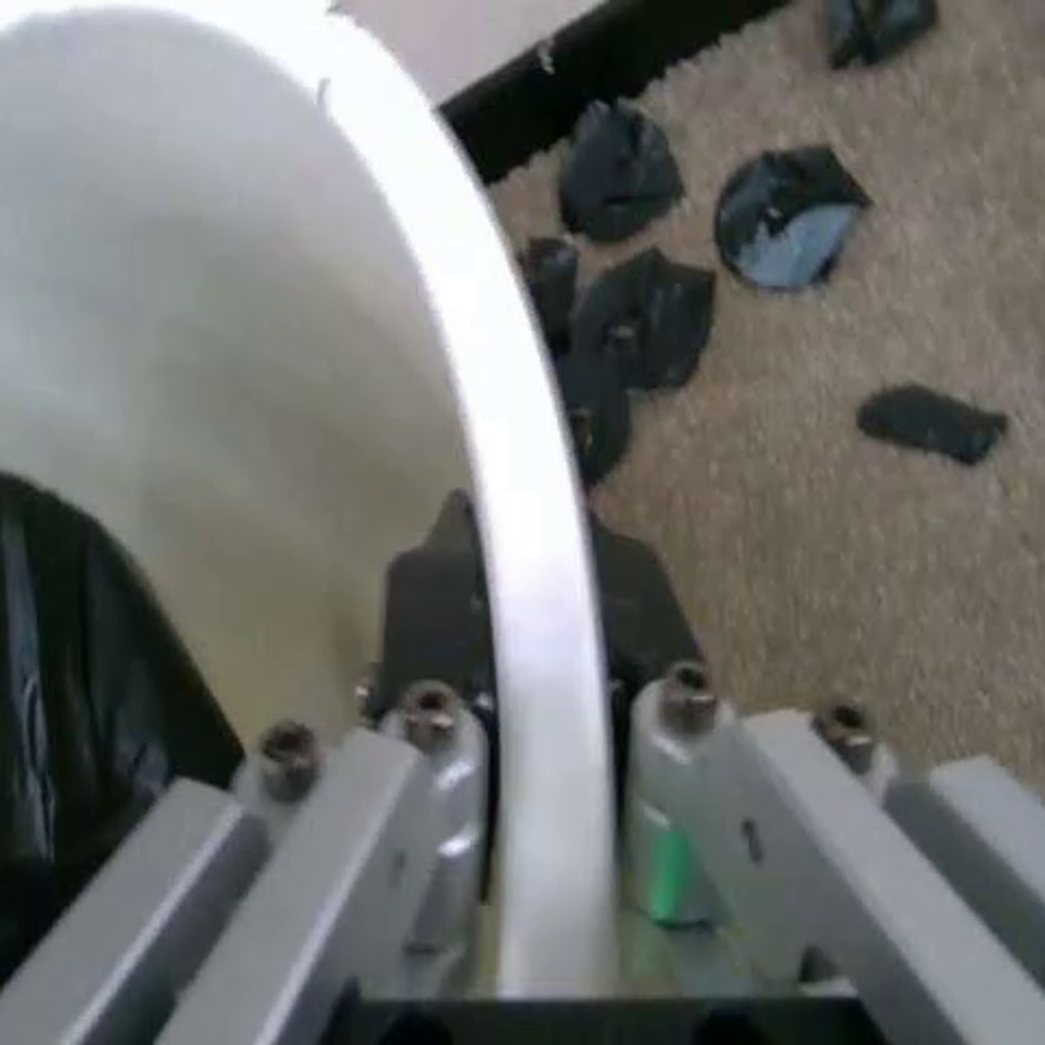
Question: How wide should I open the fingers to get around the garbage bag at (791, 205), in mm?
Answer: 63 mm

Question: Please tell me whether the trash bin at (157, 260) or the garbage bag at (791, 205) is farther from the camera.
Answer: The garbage bag

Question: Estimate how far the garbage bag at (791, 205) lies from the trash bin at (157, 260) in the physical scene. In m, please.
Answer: 0.322 m

